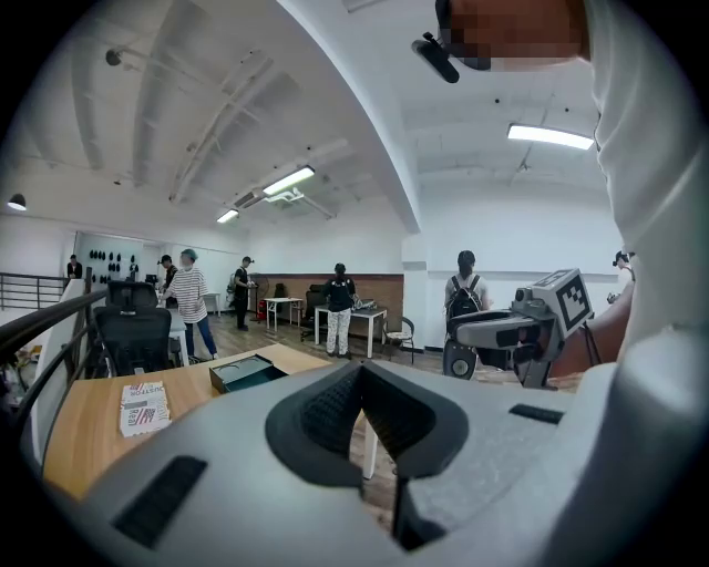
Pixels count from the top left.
How far is the spot near (246,374) from where the picture was taken? Use a full sentence. Answer: From the viewpoint of this photo, the spot near (246,374) is 55cm away.
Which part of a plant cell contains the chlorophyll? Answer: Chlorophyll is found in the chloroplasts.
Tell me if the surface at (353,307) is nearer to the camera than 200cm. Answer: No.
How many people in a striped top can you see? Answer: I can see one person in a striped top.
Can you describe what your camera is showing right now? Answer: A wide fisheye view shows a bright white room with several people standing around desks and chairs, with a grey and black gripper in the foreground.
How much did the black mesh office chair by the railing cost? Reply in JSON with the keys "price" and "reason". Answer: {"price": null, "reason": "The photo doesn't show what the chair cost, so I can't tell."}
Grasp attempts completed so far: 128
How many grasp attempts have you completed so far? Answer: I have completed 128 grasp attempts so far.
